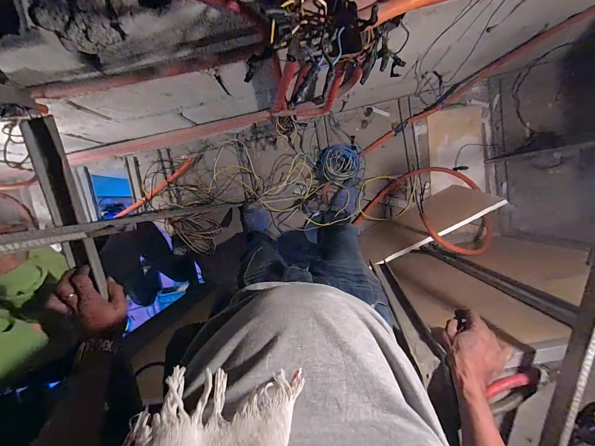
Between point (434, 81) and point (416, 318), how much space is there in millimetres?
1068

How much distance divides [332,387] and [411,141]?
137.5 centimetres

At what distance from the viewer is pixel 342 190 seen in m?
1.358

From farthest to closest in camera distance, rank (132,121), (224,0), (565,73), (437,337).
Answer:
(565,73), (132,121), (437,337), (224,0)

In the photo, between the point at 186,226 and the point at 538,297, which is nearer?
the point at 538,297

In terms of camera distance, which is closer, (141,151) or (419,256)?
(419,256)

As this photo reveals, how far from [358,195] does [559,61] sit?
1.014 m

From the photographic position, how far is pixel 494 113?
137.1cm

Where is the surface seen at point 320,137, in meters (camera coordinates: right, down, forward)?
(0.118, -0.439, 1.415)

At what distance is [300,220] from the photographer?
1436 mm

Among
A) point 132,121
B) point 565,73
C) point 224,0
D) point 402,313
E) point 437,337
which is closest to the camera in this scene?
point 224,0

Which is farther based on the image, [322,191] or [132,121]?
[322,191]

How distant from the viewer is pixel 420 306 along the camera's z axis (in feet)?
2.783

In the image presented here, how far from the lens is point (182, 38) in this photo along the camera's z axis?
23.50 inches

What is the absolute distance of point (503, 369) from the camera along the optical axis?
53.4cm

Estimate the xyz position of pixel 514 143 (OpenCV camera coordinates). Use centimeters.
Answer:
(109.8, -40.5, 139.3)

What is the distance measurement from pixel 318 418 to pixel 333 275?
36.7 cm

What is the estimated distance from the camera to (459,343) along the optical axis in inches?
20.31

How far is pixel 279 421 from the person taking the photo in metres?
0.193

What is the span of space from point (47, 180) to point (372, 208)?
1225 millimetres

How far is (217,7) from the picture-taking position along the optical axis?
1.702 feet

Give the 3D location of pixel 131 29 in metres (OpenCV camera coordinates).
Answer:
(-0.331, -0.388, 0.548)

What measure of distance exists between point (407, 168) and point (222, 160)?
96.1 centimetres
